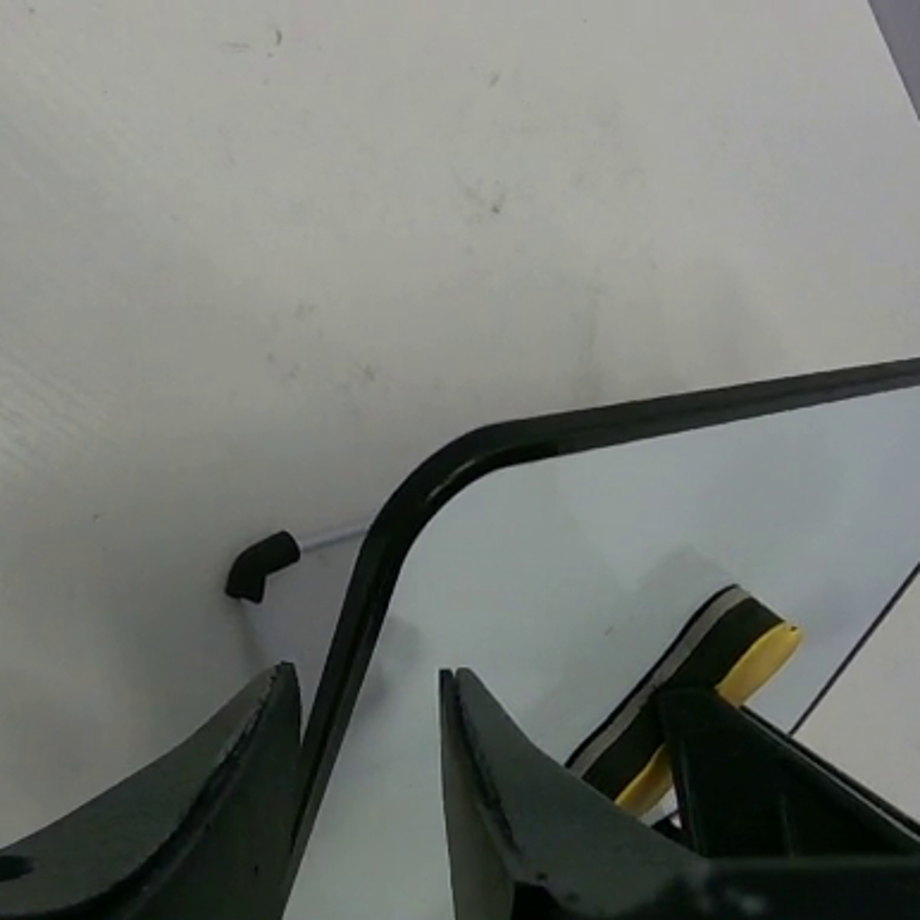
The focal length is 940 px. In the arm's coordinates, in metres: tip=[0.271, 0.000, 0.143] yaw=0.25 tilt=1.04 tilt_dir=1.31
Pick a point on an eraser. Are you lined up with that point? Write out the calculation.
Eraser: pixel (754, 659)
Going straight down, the gripper lands at: (348, 686)
Offset right in the image ≈ 0.126 m
Offset up in the image ≈ -0.004 m
Image right, in the arm's axes = (cos(yaw), sin(yaw)) = (cos(0.25), sin(0.25)) = (0.969, 0.247)
Image up, in the arm's axes = (-sin(yaw), cos(yaw)) = (-0.247, 0.969)
Move = offset right × image right + offset up × image up = 0.126 × (0.969, 0.247) + (-0.004) × (-0.247, 0.969) = (0.123, 0.027) m
Goal = tip + move = (0.271, 0.000) + (0.123, 0.027) = (0.394, 0.027) m
Distance to move = √(0.123² + 0.027²) = 0.126 m
Lined up (within 0.02 m)? 0.126 ≥ 0.02, so no
